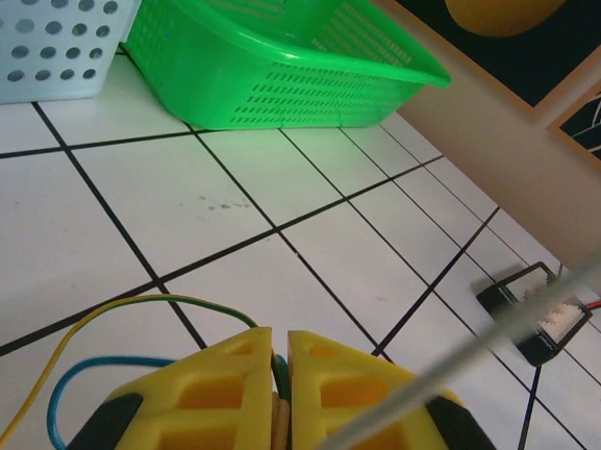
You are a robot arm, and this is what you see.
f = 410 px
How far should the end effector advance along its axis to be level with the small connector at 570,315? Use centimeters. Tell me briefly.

About 22.8 cm, forward only.

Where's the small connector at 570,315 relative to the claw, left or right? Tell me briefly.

Pretty sure it's right.

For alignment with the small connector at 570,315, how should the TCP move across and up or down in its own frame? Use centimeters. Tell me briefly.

You'd move 28.0 cm right and 19.2 cm down.

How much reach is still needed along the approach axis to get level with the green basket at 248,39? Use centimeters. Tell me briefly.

Approximately 18.1 cm.

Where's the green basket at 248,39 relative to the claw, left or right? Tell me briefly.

It's left for the green basket at 248,39.

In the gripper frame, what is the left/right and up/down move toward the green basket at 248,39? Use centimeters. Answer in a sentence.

It's 1.4 cm left and 5.2 cm up in the gripper's frame.

